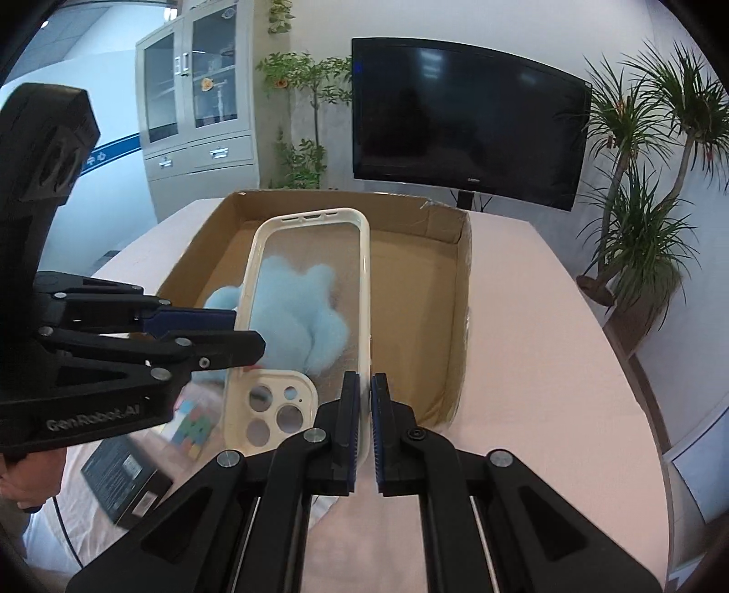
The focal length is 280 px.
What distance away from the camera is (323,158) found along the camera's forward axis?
1333 mm

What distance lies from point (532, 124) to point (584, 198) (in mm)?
611

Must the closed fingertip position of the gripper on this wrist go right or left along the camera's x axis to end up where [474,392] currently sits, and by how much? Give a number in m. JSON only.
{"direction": "right", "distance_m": 0.145}

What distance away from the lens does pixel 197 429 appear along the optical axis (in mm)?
254

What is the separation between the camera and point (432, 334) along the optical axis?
1.188 ft

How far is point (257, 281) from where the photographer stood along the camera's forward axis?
162 mm

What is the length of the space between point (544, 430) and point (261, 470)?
358mm

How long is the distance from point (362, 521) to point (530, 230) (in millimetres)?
917

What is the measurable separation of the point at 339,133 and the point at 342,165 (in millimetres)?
176

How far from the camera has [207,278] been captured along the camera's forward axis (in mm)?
427

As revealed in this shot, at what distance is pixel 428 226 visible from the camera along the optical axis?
0.449 m

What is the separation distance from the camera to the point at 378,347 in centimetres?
35.2

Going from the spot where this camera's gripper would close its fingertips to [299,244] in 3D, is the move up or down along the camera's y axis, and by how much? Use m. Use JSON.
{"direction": "up", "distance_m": 0.075}

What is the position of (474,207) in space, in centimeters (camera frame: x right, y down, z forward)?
(56.6, -48.3, 127.9)

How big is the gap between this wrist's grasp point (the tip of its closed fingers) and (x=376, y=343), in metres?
0.228

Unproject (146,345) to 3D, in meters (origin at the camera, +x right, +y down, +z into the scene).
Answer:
(-0.070, 0.014, 0.072)

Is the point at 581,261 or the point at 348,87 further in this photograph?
the point at 581,261

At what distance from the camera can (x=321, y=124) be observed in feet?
3.971

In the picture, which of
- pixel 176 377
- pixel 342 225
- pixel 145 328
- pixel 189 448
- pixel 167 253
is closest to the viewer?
pixel 176 377

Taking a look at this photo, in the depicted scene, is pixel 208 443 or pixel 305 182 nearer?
pixel 208 443

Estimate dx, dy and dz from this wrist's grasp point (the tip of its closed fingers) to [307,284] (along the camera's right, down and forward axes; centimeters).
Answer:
(-3.5, -4.8, 4.1)

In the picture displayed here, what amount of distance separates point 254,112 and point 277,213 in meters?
0.813

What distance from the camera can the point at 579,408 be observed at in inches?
11.57

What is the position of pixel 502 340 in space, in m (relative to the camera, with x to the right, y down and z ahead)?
(0.223, 0.060, 0.405)

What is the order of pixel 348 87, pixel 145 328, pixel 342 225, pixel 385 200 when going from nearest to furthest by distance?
1. pixel 145 328
2. pixel 342 225
3. pixel 385 200
4. pixel 348 87

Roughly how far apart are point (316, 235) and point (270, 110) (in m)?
1.249

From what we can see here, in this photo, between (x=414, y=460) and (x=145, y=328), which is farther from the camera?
(x=145, y=328)
